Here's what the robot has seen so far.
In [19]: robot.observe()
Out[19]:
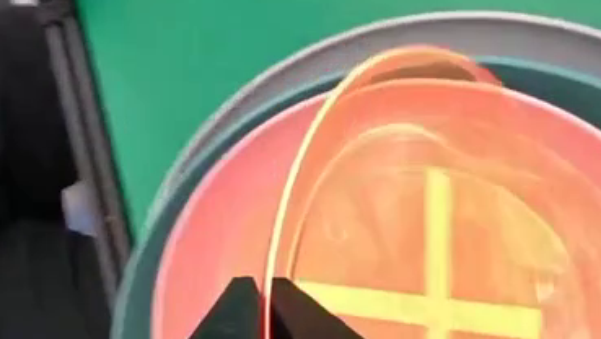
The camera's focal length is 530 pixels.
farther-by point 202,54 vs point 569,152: 8.0 centimetres
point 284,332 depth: 8.2 centimetres
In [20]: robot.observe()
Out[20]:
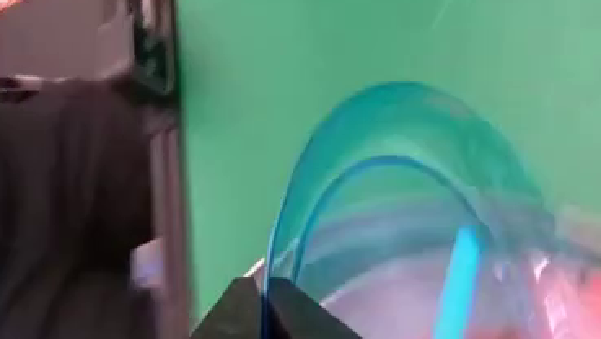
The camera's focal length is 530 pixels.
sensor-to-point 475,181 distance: 27.5 centimetres
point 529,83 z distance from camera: 28.0 centimetres
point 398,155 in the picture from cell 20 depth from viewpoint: 29.2 centimetres
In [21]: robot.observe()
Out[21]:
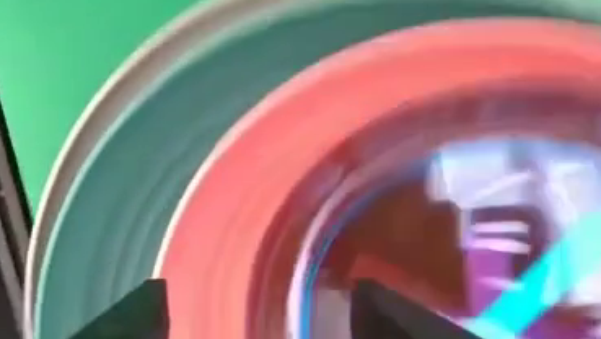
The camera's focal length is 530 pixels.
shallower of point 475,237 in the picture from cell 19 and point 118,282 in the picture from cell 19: point 475,237 in the picture from cell 19
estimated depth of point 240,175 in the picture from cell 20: 32.1 centimetres
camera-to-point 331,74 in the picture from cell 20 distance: 31.8 centimetres
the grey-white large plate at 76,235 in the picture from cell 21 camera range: 18.8 centimetres
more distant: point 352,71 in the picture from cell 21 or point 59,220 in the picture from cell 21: point 59,220 in the picture from cell 21
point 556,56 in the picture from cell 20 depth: 28.0 centimetres
